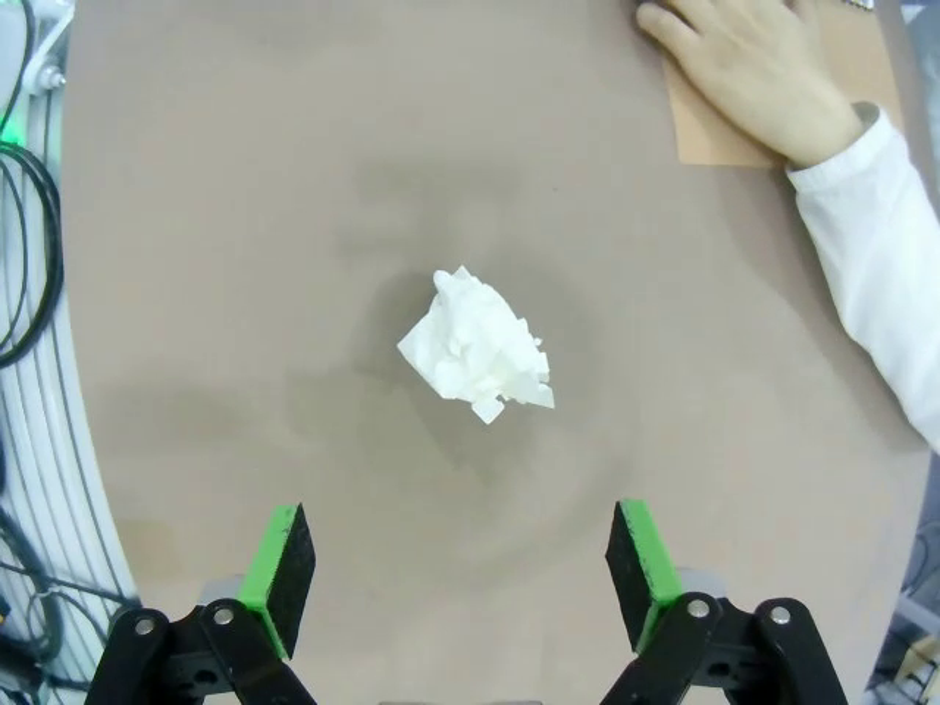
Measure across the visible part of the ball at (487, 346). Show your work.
Physical size: about 4.6 cm
Edge pixels: (439, 395), (516, 318)
Apparent size = sqrt((516 - 439)^2 + (395 - 318)^2) = 109 px
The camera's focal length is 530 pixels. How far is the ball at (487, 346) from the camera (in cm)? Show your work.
Depth = focal length * physical size / apparent size = 530 * 4.6 / 109 = 22.4 cm
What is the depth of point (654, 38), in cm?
24.6
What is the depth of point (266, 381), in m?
0.258
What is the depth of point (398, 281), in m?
0.256
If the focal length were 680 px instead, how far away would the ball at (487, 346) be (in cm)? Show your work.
Depth = focal length * physical size / apparent size = 680 * 4.6 / 109 = 28.7 cm
